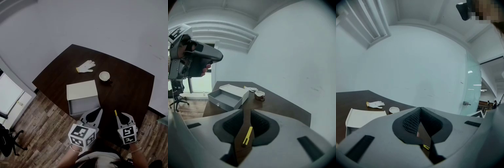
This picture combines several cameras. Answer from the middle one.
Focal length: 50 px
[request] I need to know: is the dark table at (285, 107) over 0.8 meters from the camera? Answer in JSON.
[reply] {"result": false}
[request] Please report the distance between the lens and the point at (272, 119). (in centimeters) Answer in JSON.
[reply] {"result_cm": 6.5}
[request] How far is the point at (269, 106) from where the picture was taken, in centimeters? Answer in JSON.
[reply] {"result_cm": 39.4}
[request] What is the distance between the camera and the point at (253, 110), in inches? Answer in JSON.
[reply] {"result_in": 3.8}
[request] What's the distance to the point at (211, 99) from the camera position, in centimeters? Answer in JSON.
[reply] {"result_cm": 28.4}
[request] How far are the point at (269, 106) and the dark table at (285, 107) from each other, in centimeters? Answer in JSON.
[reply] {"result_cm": 16.4}
